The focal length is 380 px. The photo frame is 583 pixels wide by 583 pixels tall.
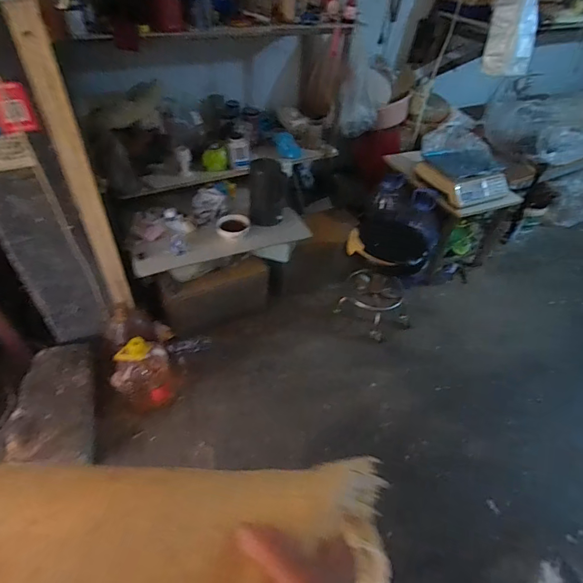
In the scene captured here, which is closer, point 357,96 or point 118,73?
point 118,73

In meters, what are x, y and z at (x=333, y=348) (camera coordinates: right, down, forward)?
(0.174, 0.238, 1.592)

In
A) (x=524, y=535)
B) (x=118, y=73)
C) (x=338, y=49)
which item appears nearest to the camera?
(x=524, y=535)

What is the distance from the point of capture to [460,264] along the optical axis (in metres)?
1.979

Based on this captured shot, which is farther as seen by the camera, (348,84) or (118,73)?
(348,84)

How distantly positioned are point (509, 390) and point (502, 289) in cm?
74.5

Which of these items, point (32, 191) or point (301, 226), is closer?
point (32, 191)

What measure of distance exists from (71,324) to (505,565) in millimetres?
1590

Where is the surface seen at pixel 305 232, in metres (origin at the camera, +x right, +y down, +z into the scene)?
(0.059, -0.240, 1.564)

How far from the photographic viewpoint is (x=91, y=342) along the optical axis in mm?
1366

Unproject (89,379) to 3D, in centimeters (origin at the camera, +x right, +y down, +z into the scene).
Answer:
(-68.6, 29.8, 130.2)

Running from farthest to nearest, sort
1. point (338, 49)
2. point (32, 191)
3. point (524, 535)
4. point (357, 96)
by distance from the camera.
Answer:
point (357, 96) > point (338, 49) > point (524, 535) > point (32, 191)

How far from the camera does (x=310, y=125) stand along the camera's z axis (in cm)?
183.8

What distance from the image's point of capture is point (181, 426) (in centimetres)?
131.7

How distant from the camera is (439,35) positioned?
204.7cm

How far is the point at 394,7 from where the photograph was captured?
1.931 metres

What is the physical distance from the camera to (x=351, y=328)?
166.2 centimetres

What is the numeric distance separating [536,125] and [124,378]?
230.6cm

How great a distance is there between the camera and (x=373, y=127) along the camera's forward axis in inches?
78.83

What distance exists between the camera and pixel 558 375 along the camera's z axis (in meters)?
1.532

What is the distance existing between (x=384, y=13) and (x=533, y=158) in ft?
3.392

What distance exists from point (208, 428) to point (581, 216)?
240.6 cm

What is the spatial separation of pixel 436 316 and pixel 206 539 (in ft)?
5.714
